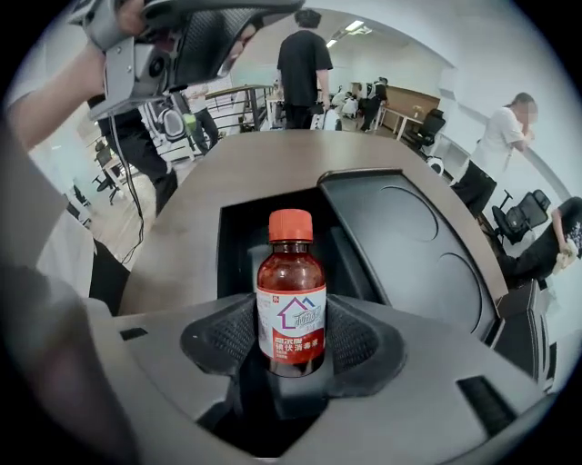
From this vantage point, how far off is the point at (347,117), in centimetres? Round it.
378 cm

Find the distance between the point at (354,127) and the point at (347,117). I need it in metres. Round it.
1.30 m

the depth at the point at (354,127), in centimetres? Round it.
307 cm

